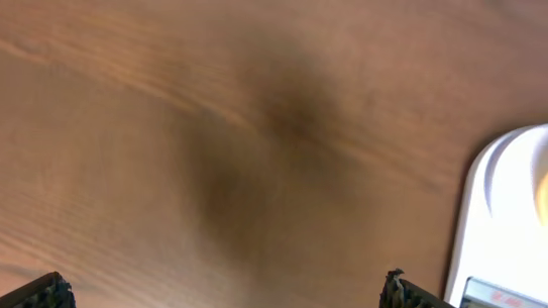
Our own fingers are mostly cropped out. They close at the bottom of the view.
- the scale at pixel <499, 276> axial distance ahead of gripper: 13.4cm
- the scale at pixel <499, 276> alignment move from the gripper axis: right by 22.1cm, down by 11.3cm
